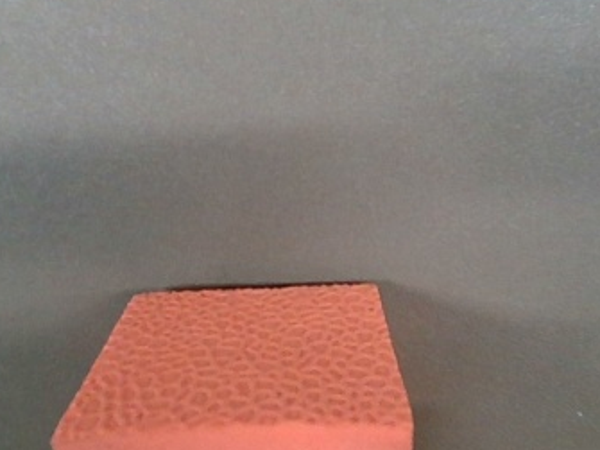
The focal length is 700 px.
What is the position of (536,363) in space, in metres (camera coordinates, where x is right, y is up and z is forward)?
(0.057, -0.033, 0.168)

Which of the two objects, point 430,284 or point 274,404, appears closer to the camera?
point 274,404

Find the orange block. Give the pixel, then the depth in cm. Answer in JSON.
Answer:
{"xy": [244, 400], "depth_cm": 12.2}

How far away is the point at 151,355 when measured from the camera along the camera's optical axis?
0.452 ft

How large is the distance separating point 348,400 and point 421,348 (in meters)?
0.052

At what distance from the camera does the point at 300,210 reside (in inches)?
6.39

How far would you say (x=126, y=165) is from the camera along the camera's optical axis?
0.163 m

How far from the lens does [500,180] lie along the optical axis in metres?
0.160

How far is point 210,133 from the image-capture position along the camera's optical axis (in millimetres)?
160

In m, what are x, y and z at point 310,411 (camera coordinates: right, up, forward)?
(0.002, -0.032, 0.119)

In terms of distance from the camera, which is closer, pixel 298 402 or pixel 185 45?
pixel 298 402

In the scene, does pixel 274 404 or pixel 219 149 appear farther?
pixel 219 149

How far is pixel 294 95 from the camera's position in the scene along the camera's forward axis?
0.510 feet

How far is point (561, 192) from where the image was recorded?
0.523 ft

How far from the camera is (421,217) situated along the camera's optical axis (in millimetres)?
162

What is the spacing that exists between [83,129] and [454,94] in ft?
0.281

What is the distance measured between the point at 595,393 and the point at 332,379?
7.8 centimetres

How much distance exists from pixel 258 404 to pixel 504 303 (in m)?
0.073
